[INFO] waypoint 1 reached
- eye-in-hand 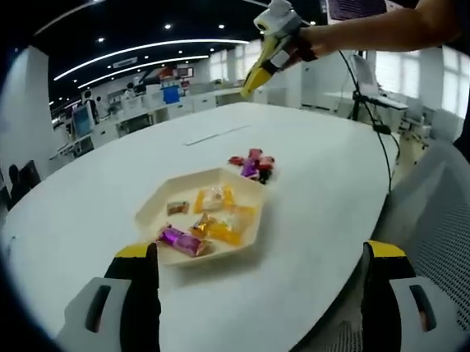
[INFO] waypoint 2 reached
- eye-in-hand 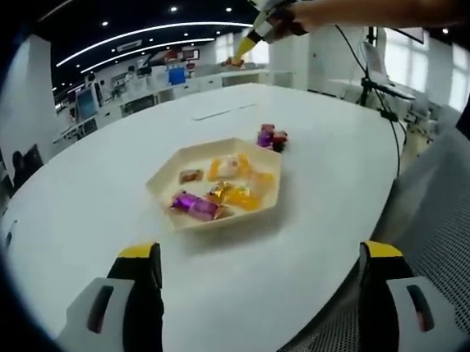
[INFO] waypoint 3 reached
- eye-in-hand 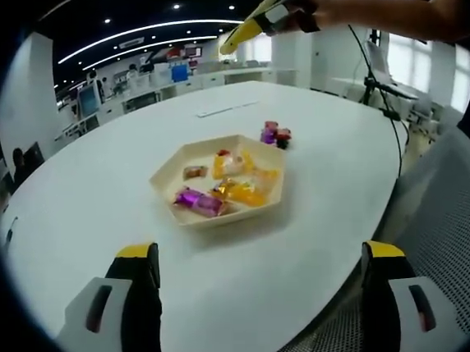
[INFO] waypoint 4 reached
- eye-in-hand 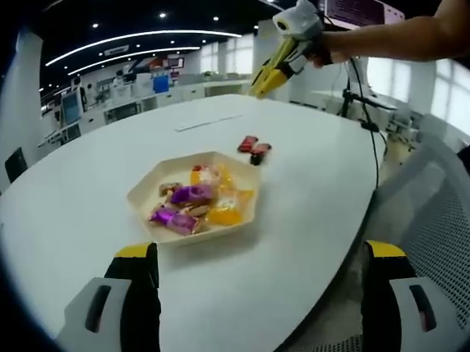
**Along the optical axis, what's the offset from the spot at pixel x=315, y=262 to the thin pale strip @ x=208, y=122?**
Roughly 463 millimetres.

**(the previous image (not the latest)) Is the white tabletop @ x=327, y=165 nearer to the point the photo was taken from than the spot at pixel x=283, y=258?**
no

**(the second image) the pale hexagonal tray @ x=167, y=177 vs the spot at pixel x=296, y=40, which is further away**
Farther: the spot at pixel x=296, y=40

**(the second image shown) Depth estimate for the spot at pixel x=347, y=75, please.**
Maybe 3077 millimetres.

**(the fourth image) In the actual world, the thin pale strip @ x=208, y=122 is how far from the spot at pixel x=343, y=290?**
Roughly 640 millimetres.

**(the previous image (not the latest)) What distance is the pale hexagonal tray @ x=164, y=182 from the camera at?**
I'd estimate 273 millimetres.

